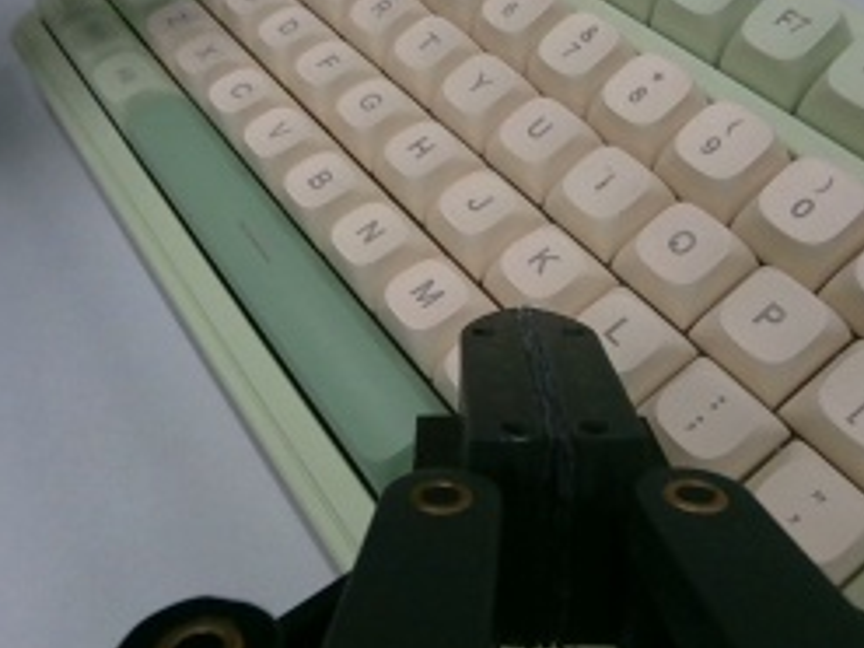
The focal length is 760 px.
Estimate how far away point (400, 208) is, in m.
0.156
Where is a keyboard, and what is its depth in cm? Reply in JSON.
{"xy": [432, 113], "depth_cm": 16.6}
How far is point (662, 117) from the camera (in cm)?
13.9
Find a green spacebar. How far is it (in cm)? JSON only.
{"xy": [369, 394], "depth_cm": 12.9}
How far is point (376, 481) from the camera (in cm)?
12.4
